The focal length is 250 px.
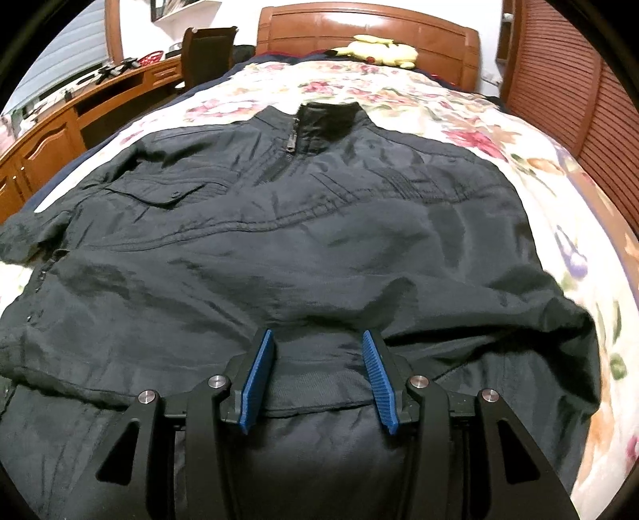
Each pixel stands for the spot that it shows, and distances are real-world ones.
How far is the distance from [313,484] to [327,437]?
22 millimetres

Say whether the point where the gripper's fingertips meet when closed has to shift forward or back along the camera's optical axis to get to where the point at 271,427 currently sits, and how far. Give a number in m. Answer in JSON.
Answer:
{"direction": "back", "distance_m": 0.042}

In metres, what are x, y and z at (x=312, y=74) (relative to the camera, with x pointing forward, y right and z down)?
(0.848, -0.031, -0.864)

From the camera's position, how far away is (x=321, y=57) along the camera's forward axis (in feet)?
3.16

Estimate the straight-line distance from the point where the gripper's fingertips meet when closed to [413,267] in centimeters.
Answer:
6.6

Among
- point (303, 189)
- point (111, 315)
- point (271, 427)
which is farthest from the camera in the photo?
point (303, 189)

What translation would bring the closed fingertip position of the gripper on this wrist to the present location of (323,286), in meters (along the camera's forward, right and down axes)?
(0.001, 0.001, -0.029)

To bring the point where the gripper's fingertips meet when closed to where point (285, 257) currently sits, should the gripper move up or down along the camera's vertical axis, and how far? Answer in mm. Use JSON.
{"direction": "up", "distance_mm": 45}

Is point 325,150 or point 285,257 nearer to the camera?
point 285,257

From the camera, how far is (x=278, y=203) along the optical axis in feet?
0.57

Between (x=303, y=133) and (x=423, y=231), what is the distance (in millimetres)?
173

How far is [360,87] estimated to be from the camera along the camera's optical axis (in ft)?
2.16

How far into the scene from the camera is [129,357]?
0.11 metres

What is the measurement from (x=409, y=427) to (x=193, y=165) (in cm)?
29.0

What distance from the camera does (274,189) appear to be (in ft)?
0.61

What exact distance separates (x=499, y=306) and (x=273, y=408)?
0.402ft

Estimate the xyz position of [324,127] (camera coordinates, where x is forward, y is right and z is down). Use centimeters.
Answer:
(24.1, 0.5, -15.7)

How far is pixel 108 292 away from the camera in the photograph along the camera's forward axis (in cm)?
12.7

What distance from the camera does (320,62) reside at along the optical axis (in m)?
0.93

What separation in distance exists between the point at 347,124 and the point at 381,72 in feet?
3.37

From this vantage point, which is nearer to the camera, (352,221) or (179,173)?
(352,221)

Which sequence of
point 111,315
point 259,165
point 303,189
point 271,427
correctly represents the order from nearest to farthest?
point 271,427, point 111,315, point 303,189, point 259,165

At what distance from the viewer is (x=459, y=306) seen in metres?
0.11

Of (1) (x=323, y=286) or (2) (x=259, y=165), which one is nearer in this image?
(1) (x=323, y=286)

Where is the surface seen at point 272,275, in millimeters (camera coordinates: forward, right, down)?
(134, -25, 2)

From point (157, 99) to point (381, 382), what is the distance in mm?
1733

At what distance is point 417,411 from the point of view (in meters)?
0.07
